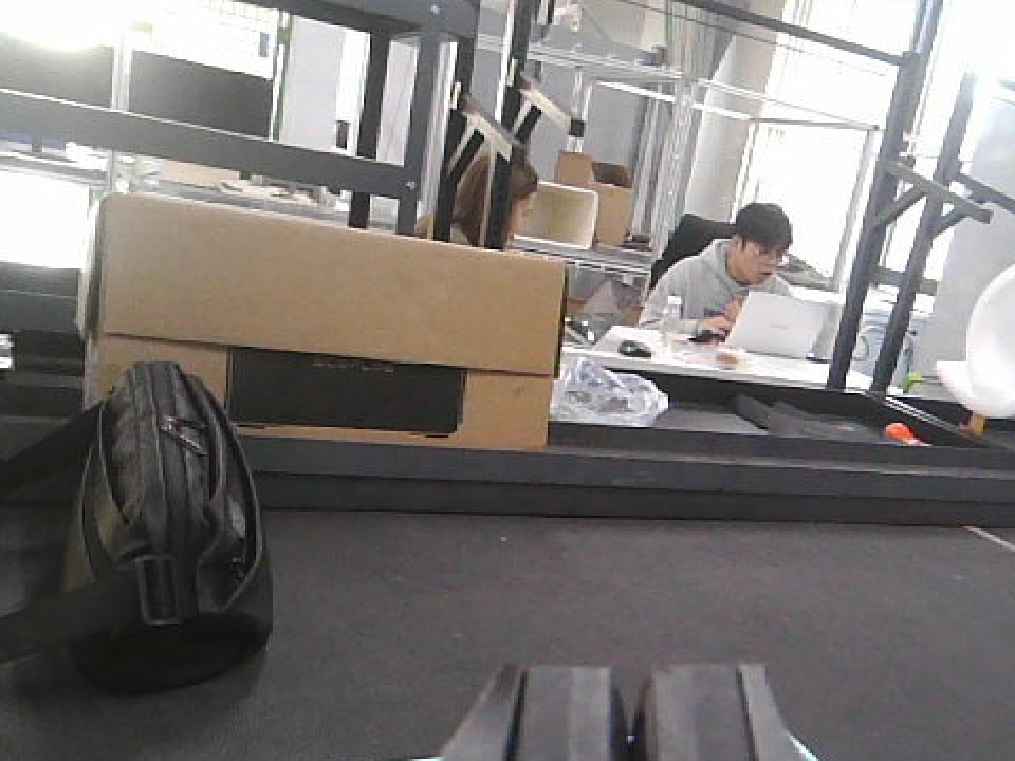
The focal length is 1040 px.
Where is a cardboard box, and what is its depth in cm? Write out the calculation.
Location: (330, 332)
Edges: (83, 294), (554, 366)
Size in the image = sqrt((554 - 83)**2 + (366 - 294)**2) = 476 px
Actual size ~ 47.7 cm
Depth = focal length * actual size / size in the image = 1040 * 47.7 / 476 = 104.2 cm
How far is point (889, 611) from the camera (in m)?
1.077
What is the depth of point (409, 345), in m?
1.118
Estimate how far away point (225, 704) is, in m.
0.699
